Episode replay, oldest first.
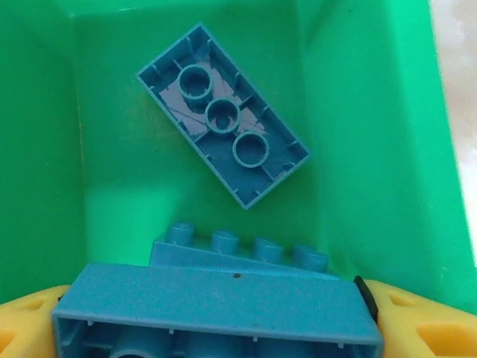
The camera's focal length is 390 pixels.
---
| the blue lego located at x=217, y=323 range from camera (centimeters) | 7.0 |
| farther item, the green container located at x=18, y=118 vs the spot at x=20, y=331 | green container located at x=18, y=118 |
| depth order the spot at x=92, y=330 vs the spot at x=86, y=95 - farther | spot at x=86, y=95 |
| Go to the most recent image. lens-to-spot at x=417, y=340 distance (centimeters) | 6.7 |
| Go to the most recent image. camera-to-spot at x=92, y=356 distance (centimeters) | 8.2 |
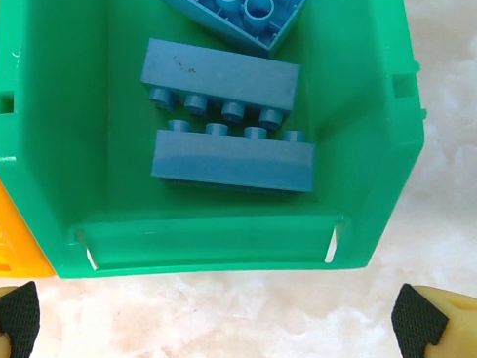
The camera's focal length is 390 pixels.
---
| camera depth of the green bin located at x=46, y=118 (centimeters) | 12.0 |
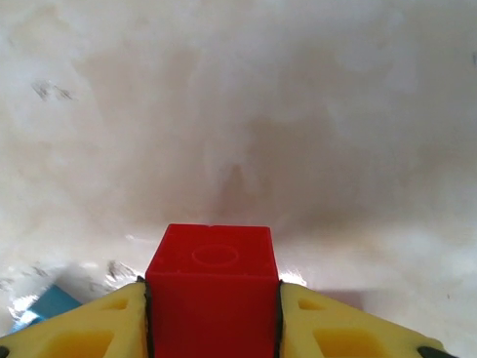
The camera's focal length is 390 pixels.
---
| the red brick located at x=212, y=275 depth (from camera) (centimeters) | 8.8 |
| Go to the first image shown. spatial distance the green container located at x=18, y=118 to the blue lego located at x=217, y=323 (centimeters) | 8.7 |
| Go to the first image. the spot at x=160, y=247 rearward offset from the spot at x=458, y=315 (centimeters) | 5.3 |
